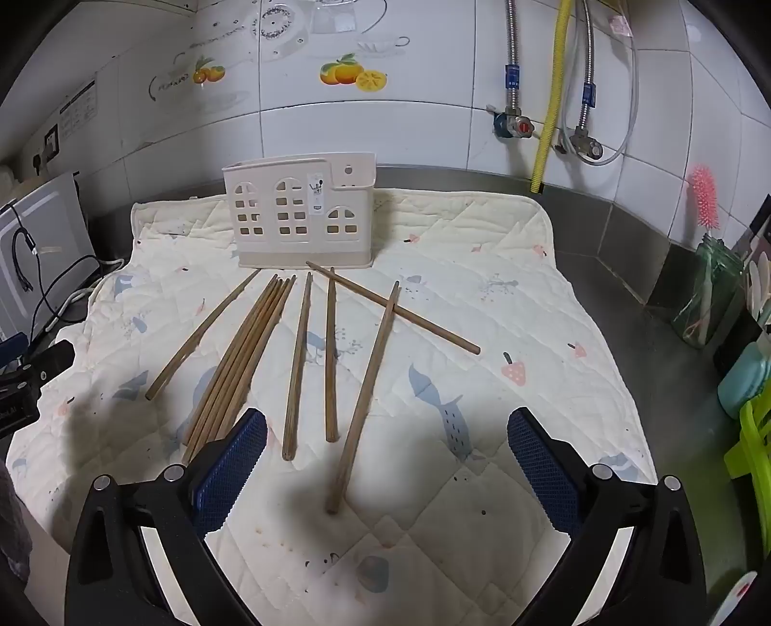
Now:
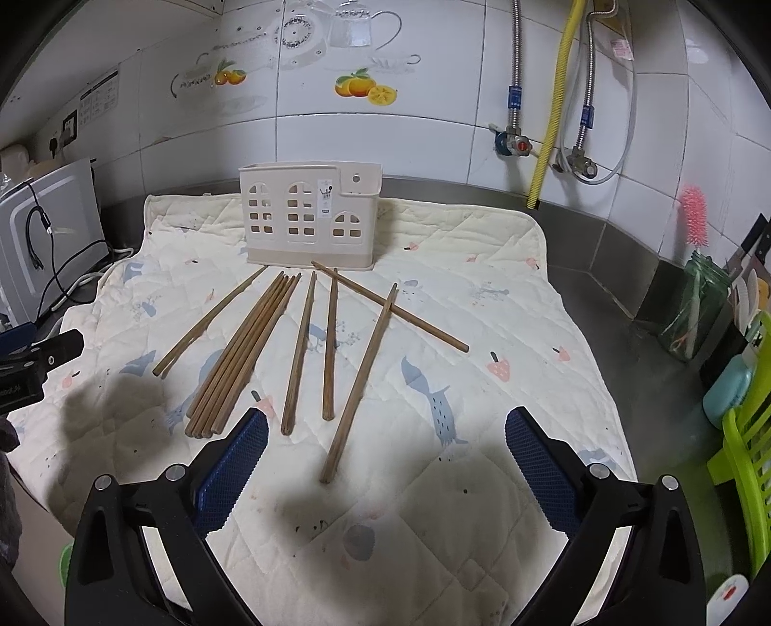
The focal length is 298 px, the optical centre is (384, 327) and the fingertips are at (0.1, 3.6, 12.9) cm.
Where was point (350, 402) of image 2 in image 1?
[355, 420]
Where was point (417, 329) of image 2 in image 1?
[423, 332]
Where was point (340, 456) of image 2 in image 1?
[348, 482]
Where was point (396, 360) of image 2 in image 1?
[403, 369]
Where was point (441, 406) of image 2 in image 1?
[454, 418]
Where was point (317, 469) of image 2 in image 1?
[324, 498]
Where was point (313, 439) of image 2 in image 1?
[318, 464]
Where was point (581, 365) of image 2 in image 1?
[599, 362]
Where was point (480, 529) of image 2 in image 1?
[500, 552]
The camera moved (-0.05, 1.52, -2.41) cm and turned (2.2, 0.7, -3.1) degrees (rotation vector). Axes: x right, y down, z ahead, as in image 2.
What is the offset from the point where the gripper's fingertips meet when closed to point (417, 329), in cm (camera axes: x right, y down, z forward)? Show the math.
Match in image 1: (423, 332)
Lens distortion: small
With the camera's turn undone = (423, 332) rotated by (-2.2, -0.7, 3.1) degrees = (419, 345)
Parallax in y = 345 - 329 = 16 px
Pixels from centre = 345 - 327 = 18 px
Depth = (focal length · move down - pixels from centre · move ahead) / parallax = (298 · 1.52 - 18 · (-2.41)) / 16 = (452.96 - (-43.38)) / 16 = 496.34 / 16 = 31.0 cm
Right of the camera = (x - centre x) · depth / focal length = (417 - 384) · 31.0 / 298 = 3.4 cm
Down from the camera = (y - centre y) · depth / focal length = (329 - 327) · 31.0 / 298 = 0.2 cm
Offset = (right, down, depth) - fingertips = (3.4, 0.2, 31.0) - (0.1, 3.6, 12.9) = (3.3, -3.4, 18.1) cm
If I closed now, would that point be between the fingertips? no
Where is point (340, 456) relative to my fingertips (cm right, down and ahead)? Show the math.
Match in image 1: (348, 482)
Lens distortion: too large to triangulate
Depth by eye ≈ 19.0 cm
Right of the camera ≈ -3.0 cm
Down from the camera ≈ 8.9 cm
Offset = (right, down, depth) - fingertips = (-3.0, 8.9, 19.0) - (0.1, 3.6, 12.9) = (-3.1, 5.3, 6.1) cm
If I closed now, would that point be between the fingertips? no
